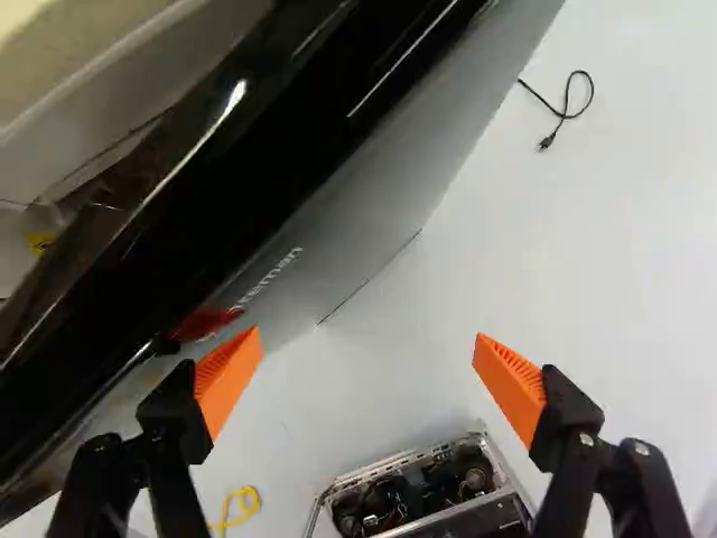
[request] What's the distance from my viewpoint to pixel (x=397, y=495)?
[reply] around 75.3 centimeters
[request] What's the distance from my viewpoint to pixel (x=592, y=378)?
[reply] around 83.8 centimeters
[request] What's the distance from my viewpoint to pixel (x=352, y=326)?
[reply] around 89.4 centimeters
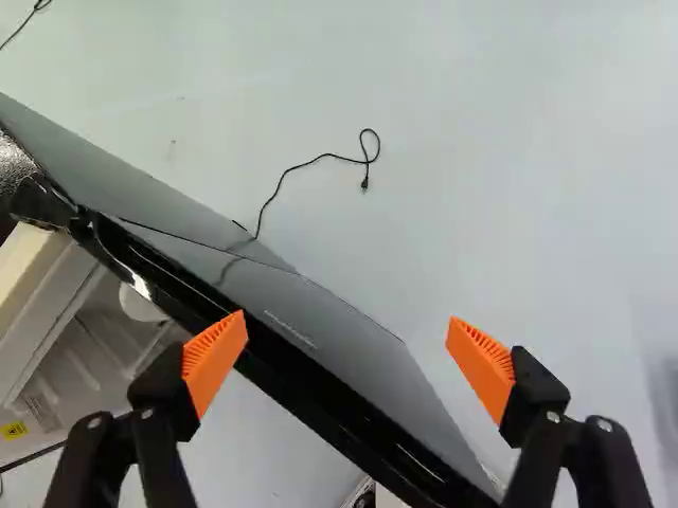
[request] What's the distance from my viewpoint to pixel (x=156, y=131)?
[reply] around 123.1 centimeters
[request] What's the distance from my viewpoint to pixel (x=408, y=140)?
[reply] around 108.2 centimeters
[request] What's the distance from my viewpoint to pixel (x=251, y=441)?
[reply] around 92.3 centimeters
